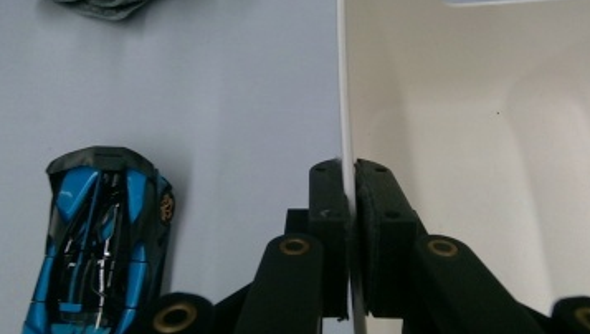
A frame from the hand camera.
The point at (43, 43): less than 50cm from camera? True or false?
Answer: true
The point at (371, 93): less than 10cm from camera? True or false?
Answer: false
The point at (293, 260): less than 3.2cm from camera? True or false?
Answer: false
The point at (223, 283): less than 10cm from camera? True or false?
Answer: false
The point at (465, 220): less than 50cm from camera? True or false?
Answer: true
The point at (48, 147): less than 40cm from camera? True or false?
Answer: true
